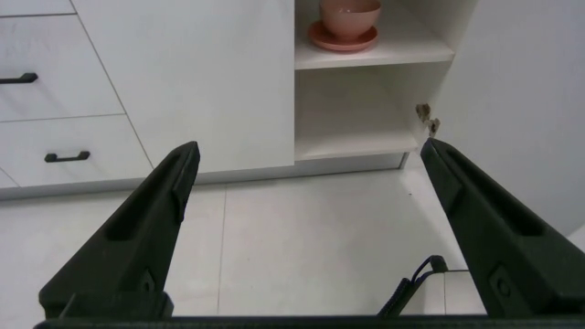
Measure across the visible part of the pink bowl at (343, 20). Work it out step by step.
Physical size ≈ 12.1 cm
Edges: (323, 20), (376, 20)
Size in pixels = 376 − 323 = 53 px
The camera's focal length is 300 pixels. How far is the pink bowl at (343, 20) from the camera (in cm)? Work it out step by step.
Depth = focal length × physical size / size in pixels = 300 × 12.1 / 53 = 68.5 cm
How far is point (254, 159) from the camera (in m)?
0.813
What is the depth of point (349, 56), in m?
0.677
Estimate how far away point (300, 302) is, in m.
0.695
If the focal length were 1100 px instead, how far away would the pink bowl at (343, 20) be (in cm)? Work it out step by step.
Depth = focal length × physical size / size in pixels = 1100 × 12.1 / 53 = 251.1 cm
